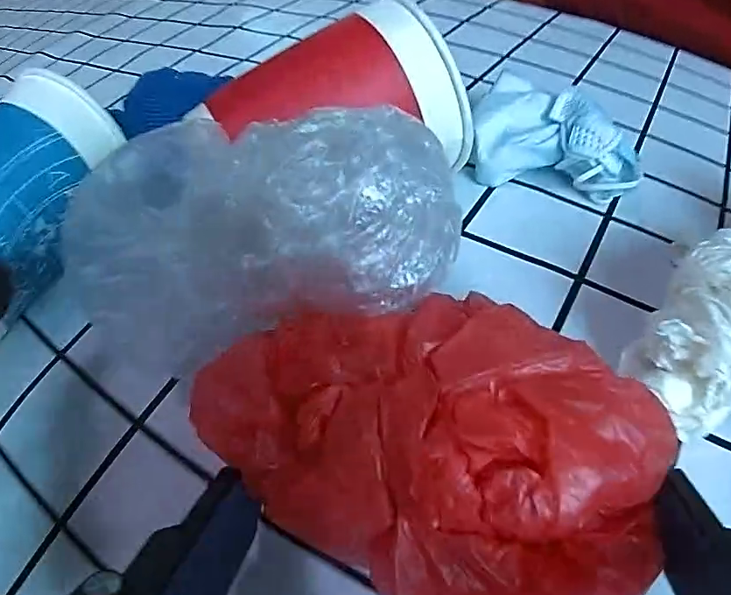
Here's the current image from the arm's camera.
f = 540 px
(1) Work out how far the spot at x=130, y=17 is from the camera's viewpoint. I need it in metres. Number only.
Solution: 0.387
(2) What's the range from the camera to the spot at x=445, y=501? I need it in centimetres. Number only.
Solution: 8.0
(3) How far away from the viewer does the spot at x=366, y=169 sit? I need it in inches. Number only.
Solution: 3.9
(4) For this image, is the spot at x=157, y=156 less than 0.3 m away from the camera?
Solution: Yes
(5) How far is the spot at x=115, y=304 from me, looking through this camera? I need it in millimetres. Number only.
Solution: 119
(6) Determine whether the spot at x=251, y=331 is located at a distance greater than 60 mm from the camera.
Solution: Yes
